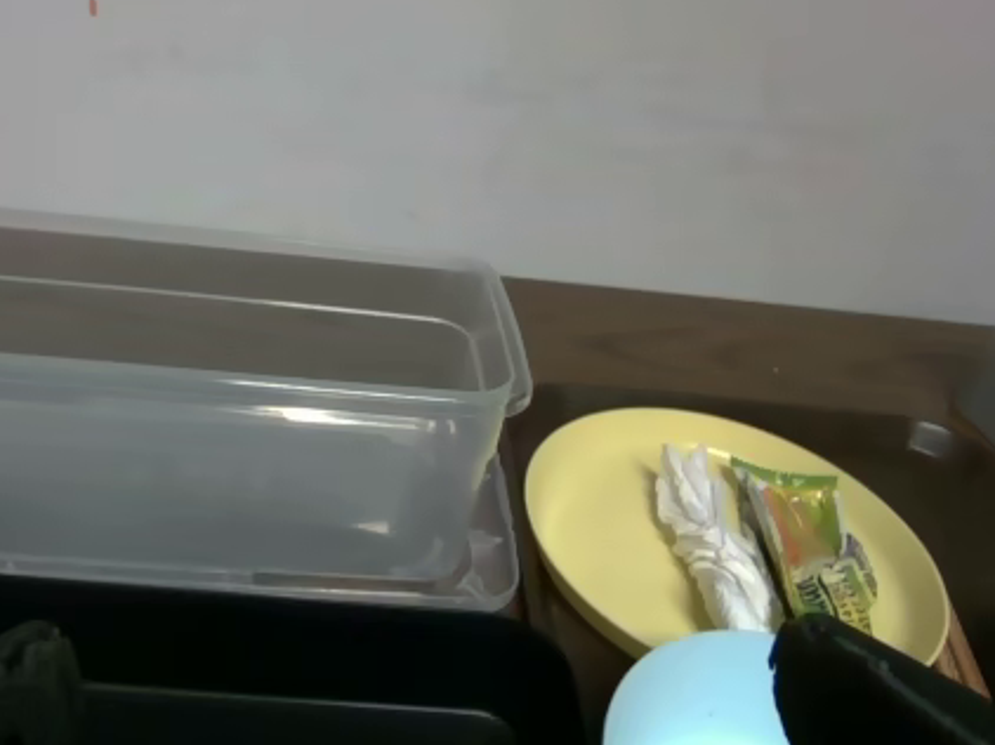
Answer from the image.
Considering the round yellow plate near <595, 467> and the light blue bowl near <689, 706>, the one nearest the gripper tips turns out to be the light blue bowl.
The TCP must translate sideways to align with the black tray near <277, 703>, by 0.05 m to the left.
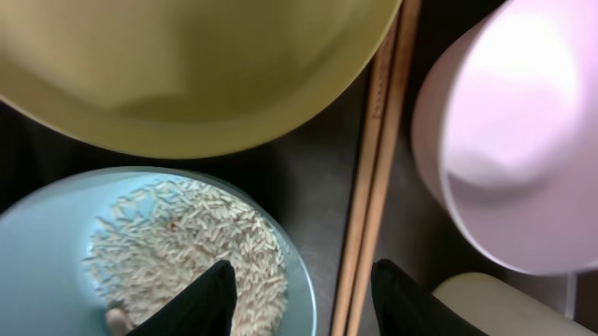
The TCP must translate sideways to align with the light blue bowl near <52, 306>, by 0.10 m to the left.
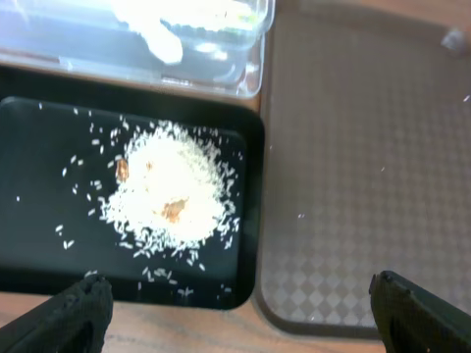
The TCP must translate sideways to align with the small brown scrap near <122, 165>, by 0.11 m to the left.
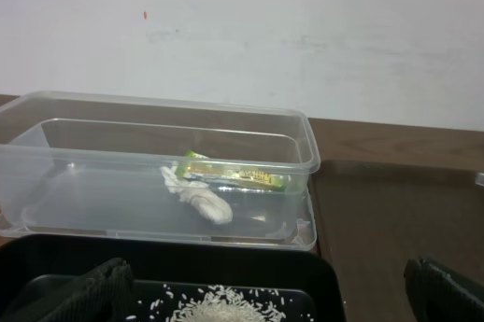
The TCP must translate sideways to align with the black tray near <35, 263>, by 0.20 m to the left.
